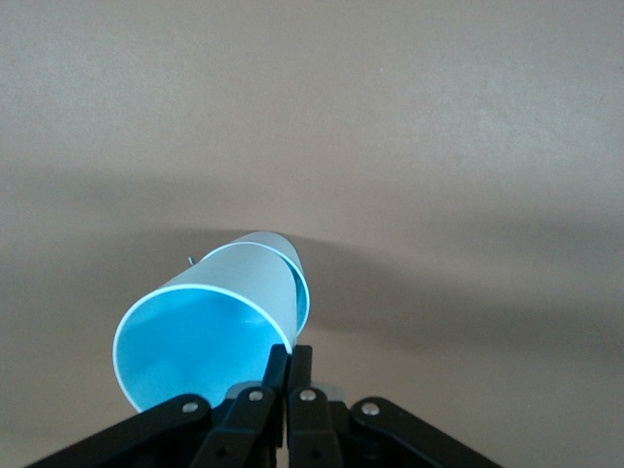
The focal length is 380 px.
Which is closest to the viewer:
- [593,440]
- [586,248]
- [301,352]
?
[301,352]

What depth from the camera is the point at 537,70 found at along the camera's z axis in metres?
0.278

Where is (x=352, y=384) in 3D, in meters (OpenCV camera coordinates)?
(0.034, 0.131, 0.338)

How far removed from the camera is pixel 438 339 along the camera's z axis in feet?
1.075

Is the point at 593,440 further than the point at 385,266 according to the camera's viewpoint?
Yes

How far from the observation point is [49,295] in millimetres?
322

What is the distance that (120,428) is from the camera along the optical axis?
0.332 ft

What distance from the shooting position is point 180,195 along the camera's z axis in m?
0.302

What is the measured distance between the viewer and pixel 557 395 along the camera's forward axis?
13.35 inches

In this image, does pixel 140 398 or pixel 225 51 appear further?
pixel 225 51

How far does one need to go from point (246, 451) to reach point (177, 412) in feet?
0.102

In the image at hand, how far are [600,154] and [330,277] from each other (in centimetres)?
23.3

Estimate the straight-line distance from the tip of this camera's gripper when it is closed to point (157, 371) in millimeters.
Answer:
61

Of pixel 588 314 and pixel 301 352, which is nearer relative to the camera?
pixel 301 352

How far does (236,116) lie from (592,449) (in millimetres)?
436

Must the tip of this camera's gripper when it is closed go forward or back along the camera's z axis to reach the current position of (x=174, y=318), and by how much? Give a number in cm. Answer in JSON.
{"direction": "forward", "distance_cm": 2.8}

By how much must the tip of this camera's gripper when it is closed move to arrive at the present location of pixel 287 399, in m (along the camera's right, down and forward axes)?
(0.001, -0.008, -0.039)

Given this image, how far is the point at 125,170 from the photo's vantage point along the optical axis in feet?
0.976

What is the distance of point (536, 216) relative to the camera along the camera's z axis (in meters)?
0.303

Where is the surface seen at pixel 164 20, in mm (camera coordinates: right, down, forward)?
(-110, -158, 273)

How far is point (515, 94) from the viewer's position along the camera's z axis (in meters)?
0.282

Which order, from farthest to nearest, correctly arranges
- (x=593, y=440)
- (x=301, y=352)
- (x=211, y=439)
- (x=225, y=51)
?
(x=593, y=440) > (x=225, y=51) > (x=301, y=352) > (x=211, y=439)

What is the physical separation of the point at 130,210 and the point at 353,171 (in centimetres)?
18.2

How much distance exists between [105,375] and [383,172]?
11.94 inches

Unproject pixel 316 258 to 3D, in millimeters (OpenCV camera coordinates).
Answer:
(1, 17, 312)

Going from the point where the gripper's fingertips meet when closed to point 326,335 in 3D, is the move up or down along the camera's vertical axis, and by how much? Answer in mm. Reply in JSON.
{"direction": "down", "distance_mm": 22}

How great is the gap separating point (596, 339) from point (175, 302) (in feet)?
1.143
